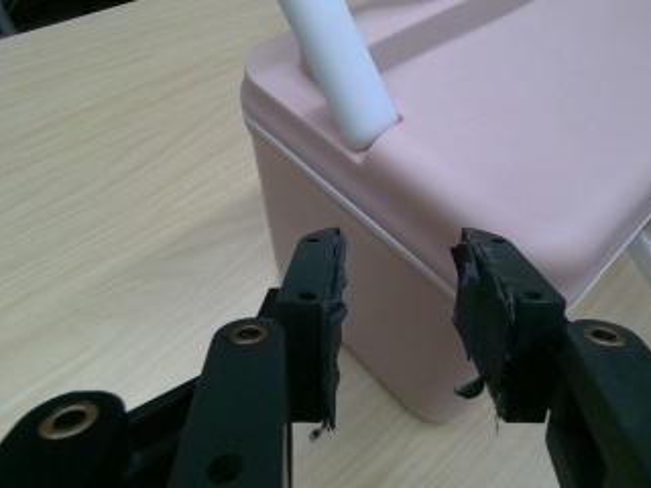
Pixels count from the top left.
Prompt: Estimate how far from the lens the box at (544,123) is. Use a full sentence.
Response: The box at (544,123) is at a depth of 0.146 m.

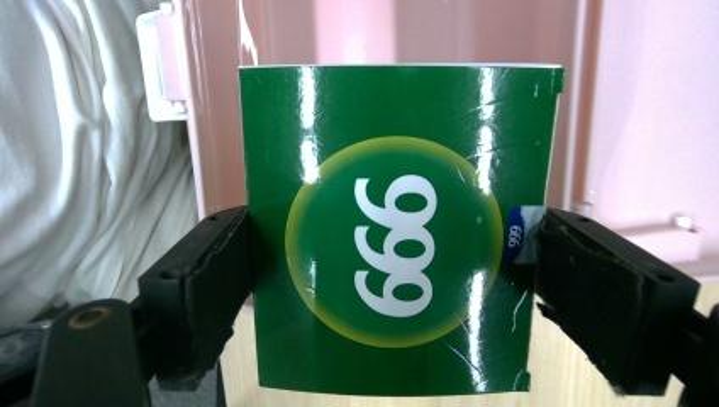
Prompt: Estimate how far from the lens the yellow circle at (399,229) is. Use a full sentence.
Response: The yellow circle at (399,229) is at a depth of 0.088 m.

